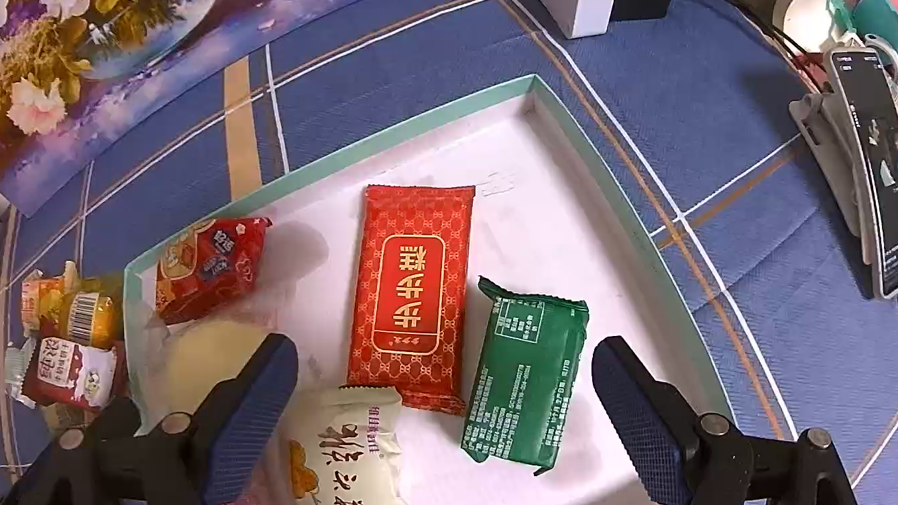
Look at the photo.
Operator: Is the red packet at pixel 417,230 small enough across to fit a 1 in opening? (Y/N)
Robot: N
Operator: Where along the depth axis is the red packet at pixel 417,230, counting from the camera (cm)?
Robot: The depth is 21.3 cm.
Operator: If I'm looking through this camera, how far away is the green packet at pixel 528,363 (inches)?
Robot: The depth is 6.4 in.
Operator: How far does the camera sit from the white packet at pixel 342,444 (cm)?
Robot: Looks like 16.3 cm.
